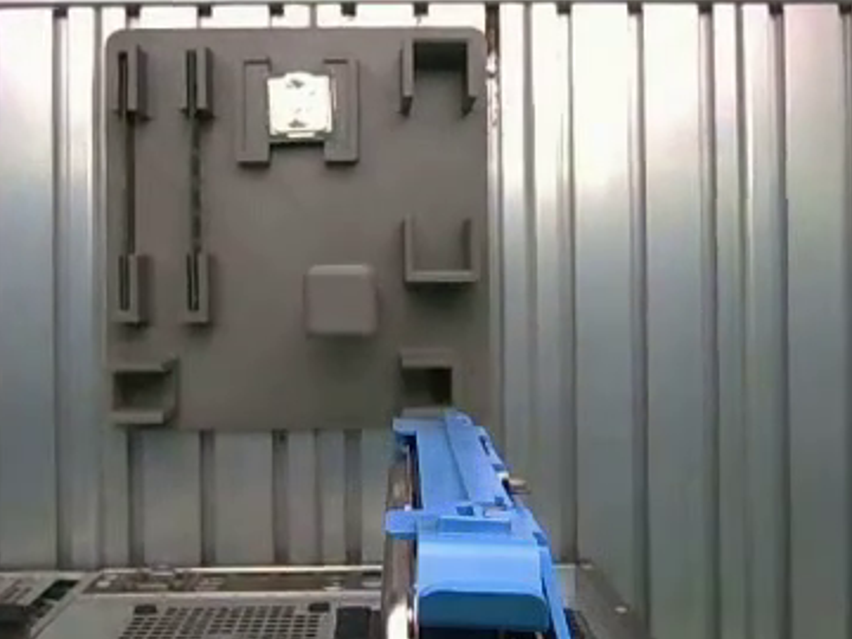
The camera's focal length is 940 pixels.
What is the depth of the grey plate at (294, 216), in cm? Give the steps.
Real size ≈ 21.8 cm
Edge pixels: (299, 29), (299, 429)
Size in the image = 429 − 29 = 400 px
Depth = focal length × real size ÷ size in the image = 940 × 21.8 ÷ 400 = 51.2 cm
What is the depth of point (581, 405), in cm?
51.9
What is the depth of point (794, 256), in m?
0.523
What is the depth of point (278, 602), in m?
0.444
